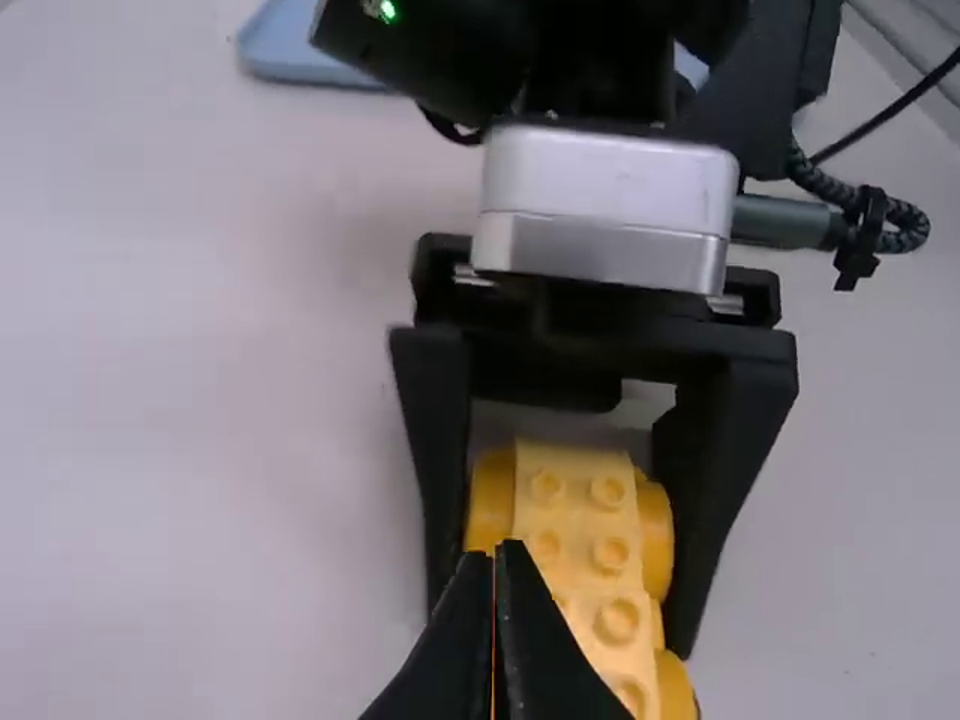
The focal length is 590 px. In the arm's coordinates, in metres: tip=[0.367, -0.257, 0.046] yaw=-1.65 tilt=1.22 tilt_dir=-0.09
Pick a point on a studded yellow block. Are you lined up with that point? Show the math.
Studded yellow block: pixel (594, 524)
Going straight down, the gripper lands at: (487, 707)
Error right in the picture ≈ 0.027 m
Error up in the picture ≈ 0.032 m
Picture right, in the arm's axes = (cos(yaw), sin(yaw)) = (cos(-1.65), sin(-1.65)) = (-0.079, -0.997)
Picture up, in the arm's axes = (-sin(yaw), cos(yaw)) = (0.997, -0.079)
Move = error right × picture right + error up × picture up = 0.027 × (-0.079, -0.997) + 0.032 × (0.997, -0.079) = (0.030, -0.029) m
New position = tip + move = (0.367, -0.257) + (0.030, -0.029) = (0.397, -0.286) m
Distance to move = √(0.030² + (-0.029)²) = 0.042 m
Lined up (within 0.02 m)? 0.042 ≥ 0.02, so no
